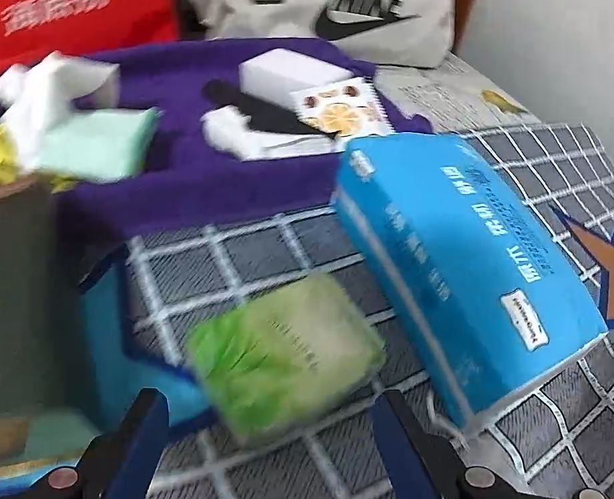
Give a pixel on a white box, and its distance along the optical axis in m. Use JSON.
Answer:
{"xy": [281, 73], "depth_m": 0.312}

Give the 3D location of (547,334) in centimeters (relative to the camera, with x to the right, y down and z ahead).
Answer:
(10.5, 3.4, 15.3)

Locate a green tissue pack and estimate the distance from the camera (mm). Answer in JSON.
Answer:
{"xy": [283, 355], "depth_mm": 165}

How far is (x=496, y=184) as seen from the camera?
214 millimetres

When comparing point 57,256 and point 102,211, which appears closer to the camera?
point 57,256

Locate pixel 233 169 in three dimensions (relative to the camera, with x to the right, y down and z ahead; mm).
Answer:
(-39, -44, 217)

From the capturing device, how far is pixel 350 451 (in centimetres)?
16.4

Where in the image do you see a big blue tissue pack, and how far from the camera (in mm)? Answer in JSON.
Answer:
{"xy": [465, 275], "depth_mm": 169}

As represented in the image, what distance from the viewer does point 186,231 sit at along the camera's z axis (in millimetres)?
228

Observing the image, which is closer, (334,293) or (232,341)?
(232,341)

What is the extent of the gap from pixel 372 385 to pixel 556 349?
0.294 feet

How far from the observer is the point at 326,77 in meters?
0.311

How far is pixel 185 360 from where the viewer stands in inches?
7.06

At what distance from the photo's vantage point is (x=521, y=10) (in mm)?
528

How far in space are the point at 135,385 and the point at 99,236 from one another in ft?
0.289

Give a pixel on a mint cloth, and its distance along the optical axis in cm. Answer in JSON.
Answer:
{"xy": [97, 149], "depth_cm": 20.6}

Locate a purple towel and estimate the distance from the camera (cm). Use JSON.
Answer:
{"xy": [171, 175], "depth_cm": 20.5}

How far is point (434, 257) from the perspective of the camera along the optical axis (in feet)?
0.579

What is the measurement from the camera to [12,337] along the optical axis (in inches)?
4.32

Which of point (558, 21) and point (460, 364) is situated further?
point (558, 21)

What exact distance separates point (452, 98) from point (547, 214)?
185 mm

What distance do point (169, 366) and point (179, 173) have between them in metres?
0.100
